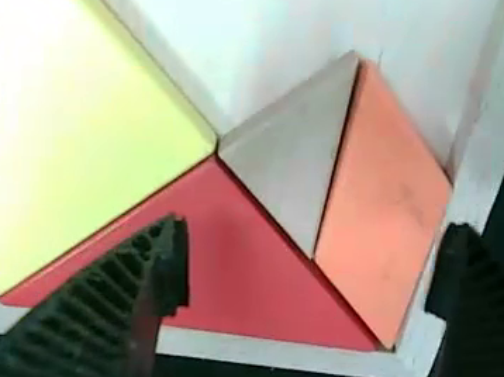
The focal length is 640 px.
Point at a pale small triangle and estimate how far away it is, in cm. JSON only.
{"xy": [293, 159], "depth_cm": 14.0}
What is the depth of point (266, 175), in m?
0.143
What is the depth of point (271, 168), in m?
0.142
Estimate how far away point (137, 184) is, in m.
0.146
